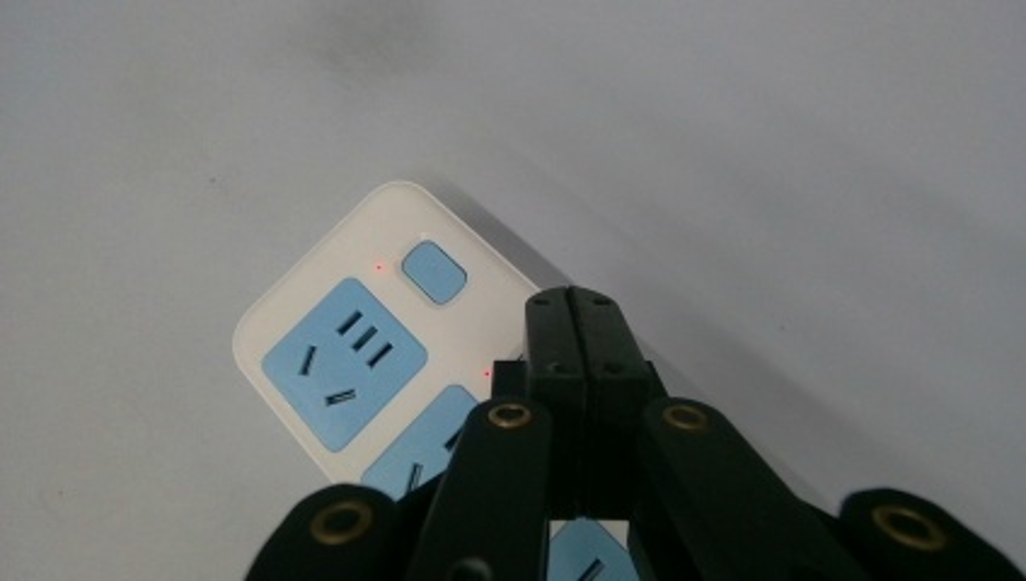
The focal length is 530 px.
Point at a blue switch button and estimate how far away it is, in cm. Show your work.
Pixel: (431, 269)
Opposite edges: (419, 286), (448, 257)
Apparent size = √((448 − 419)² + (286 − 257)²) = 41 px
Real size ≈ 1.1 cm
Distance = focal length × real size ÷ apparent size = 530 × 1.1 ÷ 41 = 14.2 cm
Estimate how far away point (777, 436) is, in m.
0.144
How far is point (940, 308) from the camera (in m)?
0.145
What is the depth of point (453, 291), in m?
0.137
